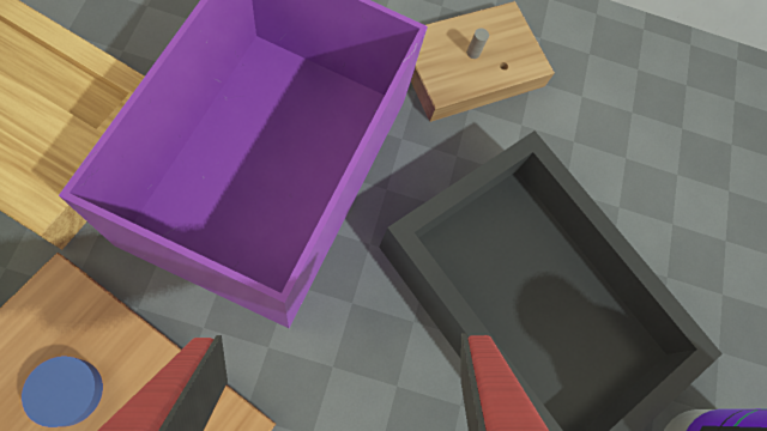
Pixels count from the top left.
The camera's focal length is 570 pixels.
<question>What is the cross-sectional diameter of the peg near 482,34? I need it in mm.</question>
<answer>7 mm</answer>
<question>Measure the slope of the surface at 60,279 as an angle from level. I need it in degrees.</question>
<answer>0°</answer>
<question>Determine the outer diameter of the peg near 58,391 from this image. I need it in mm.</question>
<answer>24 mm</answer>
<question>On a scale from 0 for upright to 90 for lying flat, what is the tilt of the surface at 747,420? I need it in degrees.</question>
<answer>0°</answer>
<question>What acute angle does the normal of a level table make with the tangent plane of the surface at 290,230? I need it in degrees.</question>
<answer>90°</answer>
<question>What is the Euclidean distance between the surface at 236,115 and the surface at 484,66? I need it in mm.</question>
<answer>121 mm</answer>
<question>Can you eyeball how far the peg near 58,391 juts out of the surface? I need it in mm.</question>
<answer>9 mm</answer>
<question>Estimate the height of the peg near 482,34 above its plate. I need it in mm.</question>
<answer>15 mm</answer>
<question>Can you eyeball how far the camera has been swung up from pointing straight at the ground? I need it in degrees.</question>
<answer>21°</answer>
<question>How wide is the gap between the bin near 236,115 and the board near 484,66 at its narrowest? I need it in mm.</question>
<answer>8 mm</answer>
